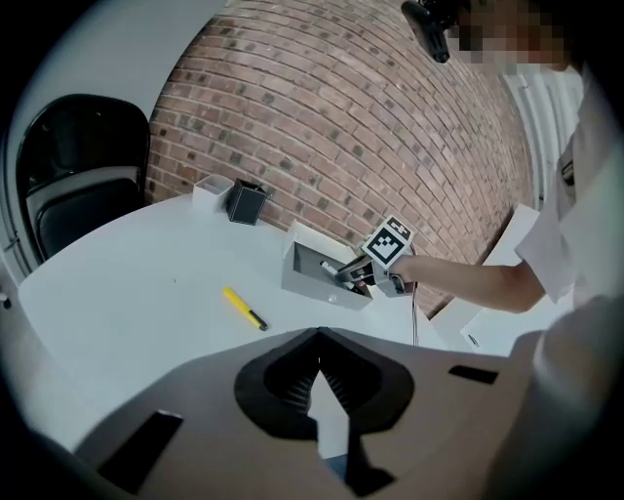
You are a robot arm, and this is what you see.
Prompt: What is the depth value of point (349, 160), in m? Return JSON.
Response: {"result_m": 0.481}

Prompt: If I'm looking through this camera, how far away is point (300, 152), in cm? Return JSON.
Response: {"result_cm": 45.5}

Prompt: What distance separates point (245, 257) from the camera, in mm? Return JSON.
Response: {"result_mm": 328}

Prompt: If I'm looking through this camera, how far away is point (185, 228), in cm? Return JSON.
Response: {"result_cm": 28.2}

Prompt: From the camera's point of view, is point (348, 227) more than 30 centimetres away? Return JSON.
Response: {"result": true}

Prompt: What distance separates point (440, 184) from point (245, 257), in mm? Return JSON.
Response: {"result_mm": 860}

